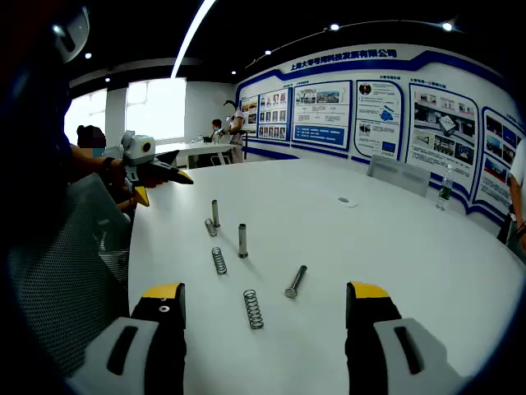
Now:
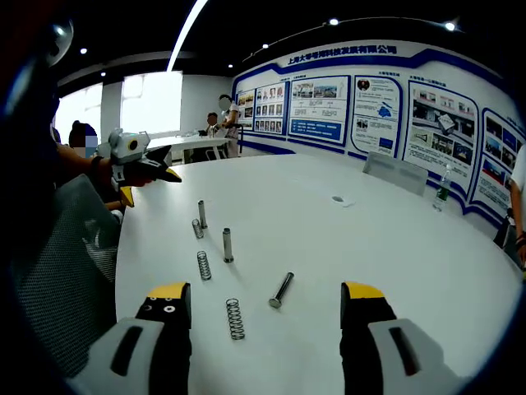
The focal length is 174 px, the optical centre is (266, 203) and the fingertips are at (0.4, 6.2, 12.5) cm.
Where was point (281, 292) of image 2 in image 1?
[296, 283]
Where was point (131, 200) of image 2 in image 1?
[146, 199]
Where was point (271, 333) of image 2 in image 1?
[288, 322]
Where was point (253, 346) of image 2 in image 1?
[269, 336]
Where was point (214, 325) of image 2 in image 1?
[229, 317]
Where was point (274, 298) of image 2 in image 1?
[291, 288]
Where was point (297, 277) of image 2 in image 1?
[309, 270]
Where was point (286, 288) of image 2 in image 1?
[301, 279]
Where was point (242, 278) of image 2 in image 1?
[257, 272]
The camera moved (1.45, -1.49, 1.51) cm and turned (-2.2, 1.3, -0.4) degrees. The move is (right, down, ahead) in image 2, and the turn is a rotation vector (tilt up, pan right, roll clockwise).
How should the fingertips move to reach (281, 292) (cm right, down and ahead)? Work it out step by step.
Match in image 1: (296, 283)
Lens distortion: too large to triangulate
Depth ≈ 20.0 cm
Right of the camera ≈ 1.9 cm
Down from the camera ≈ 11.2 cm
Offset = (right, down, depth) - fingertips = (1.9, 11.2, 20.0) - (0.4, 6.2, 12.5) = (1.5, 5.0, 7.5) cm
Would the fingertips close on that exact spot? no
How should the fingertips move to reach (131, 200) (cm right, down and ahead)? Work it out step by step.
Match in image 1: (146, 199)
Lens distortion: too large to triangulate
Depth ≈ 23.2 cm
Right of the camera ≈ -23.1 cm
Down from the camera ≈ -0.6 cm
Offset = (right, down, depth) - fingertips = (-23.1, -0.6, 23.2) - (0.4, 6.2, 12.5) = (-23.5, -6.8, 10.7) cm
Would the fingertips close on that exact spot? no
